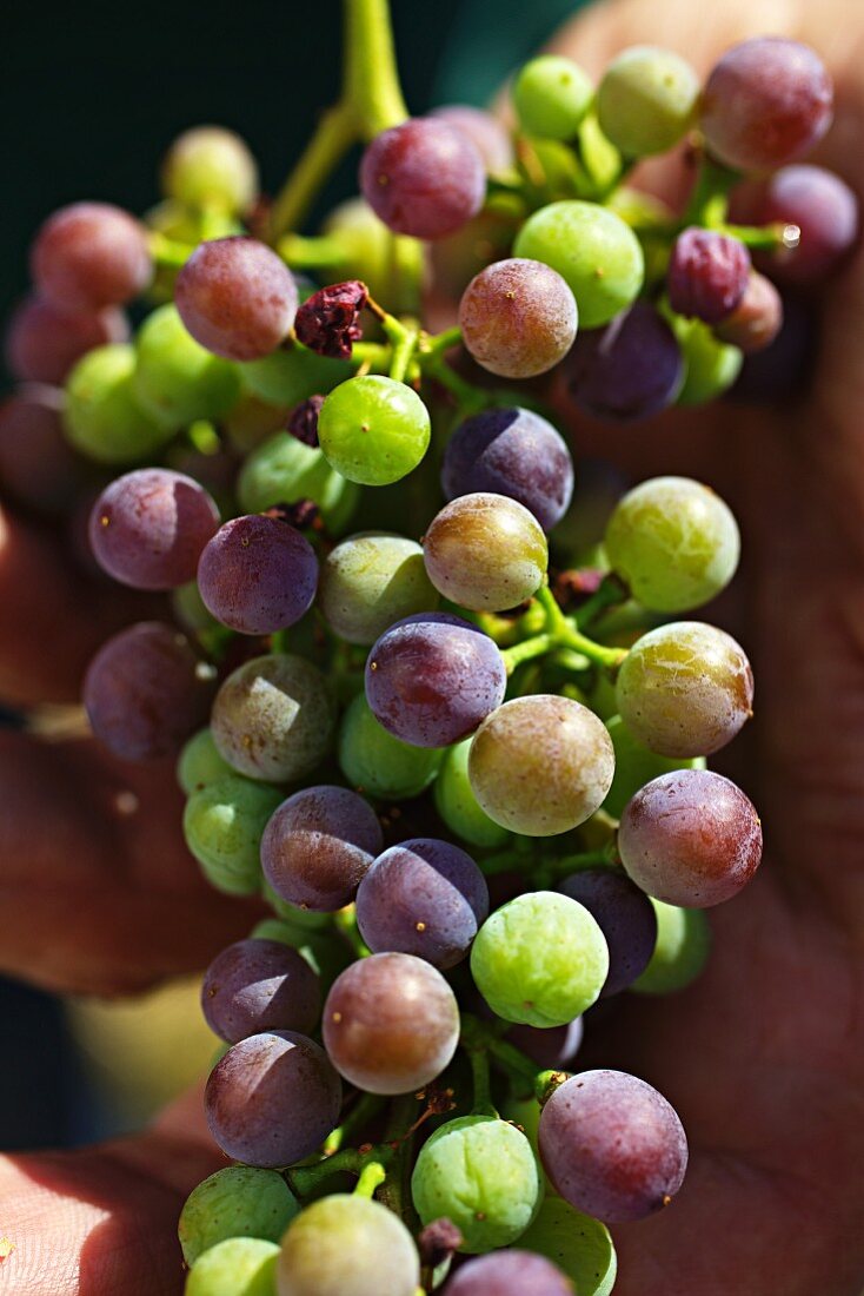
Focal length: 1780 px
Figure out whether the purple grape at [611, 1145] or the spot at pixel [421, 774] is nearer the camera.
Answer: The purple grape at [611, 1145].
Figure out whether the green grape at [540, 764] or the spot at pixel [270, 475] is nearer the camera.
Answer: The green grape at [540, 764].
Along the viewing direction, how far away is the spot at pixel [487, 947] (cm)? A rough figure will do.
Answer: 15cm.
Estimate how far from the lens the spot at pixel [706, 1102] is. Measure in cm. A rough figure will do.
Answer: 20cm.
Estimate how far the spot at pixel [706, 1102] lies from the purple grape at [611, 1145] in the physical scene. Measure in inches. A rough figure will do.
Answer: 2in.
